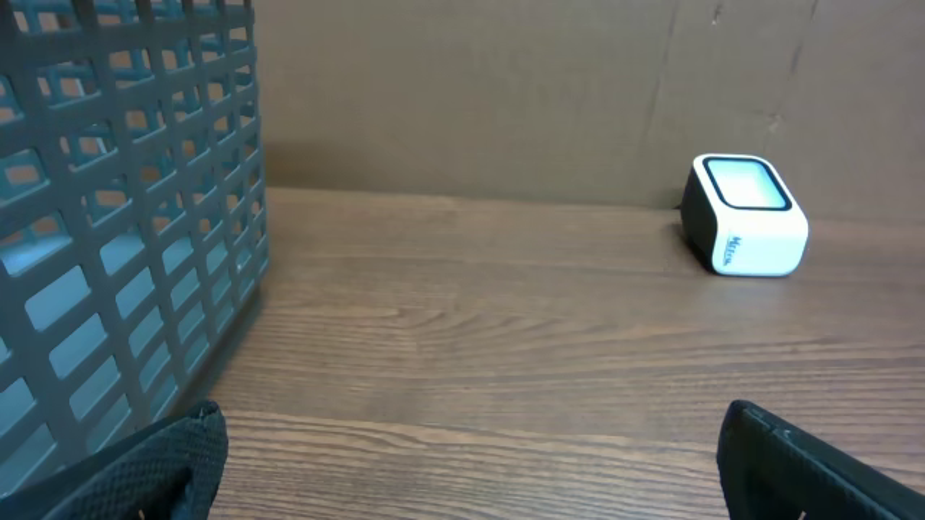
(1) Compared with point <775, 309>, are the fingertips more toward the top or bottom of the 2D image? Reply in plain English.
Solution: The fingertips are nearer the bottom of the 2D image than point <775, 309>.
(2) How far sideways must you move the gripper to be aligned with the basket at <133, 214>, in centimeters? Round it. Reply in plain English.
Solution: The side-to-side move that centers the gripper on the basket at <133, 214> is 14 cm to the left.
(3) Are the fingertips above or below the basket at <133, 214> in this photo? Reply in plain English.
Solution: The fingertips appear below the basket at <133, 214> in the photo.
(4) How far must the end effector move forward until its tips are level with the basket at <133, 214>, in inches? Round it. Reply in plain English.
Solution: The forward offset of the basket at <133, 214> from the gripper's fingertips along the gripper's pointing direction is 5 in.
